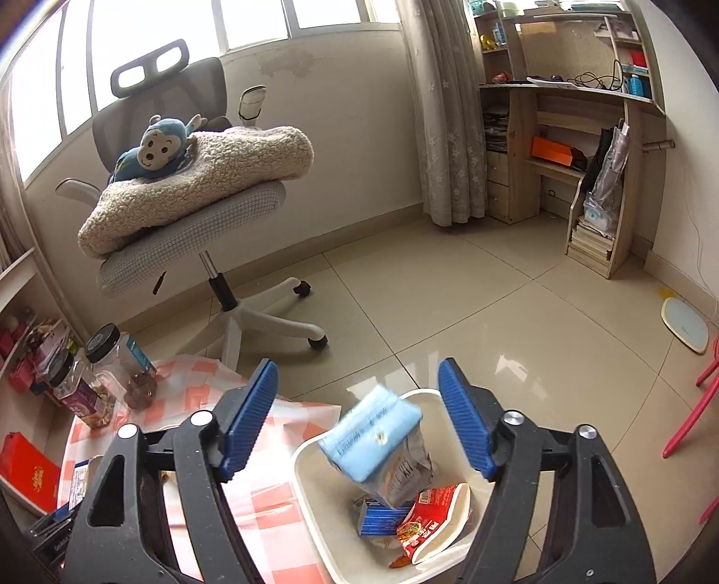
Operator: Give me the direct distance from pixel (x=490, y=219) to the white bin located at (x=315, y=490). (Unit: centimetres) A rough figure will do. Just the number.
Robot: 143
Operator: the depth at the white bin located at (x=315, y=490) (centimetres)? A rough figure will do. Just the number.
Robot: 30
Operator: If I'm looking through this camera, how far away is pixel (x=490, y=219) (centimetres)? A rough figure will do. Just the number.
Robot: 132
Operator: the depth at pixel (x=385, y=368) (centimetres)? A rough figure will do. Just the number.
Robot: 72
Operator: What's the z-distance of pixel (x=529, y=502) from the camera (centimetres)? A rough figure will do. Just the number.
Robot: 4
Operator: Which one is deeper in the image, pixel (x=571, y=304) or pixel (x=473, y=165)?
Robot: pixel (x=473, y=165)
Operator: Measure pixel (x=473, y=165) to pixel (x=571, y=304), straight line. (Unit: centimetres) A rough figure will do. Just the number.
Robot: 75
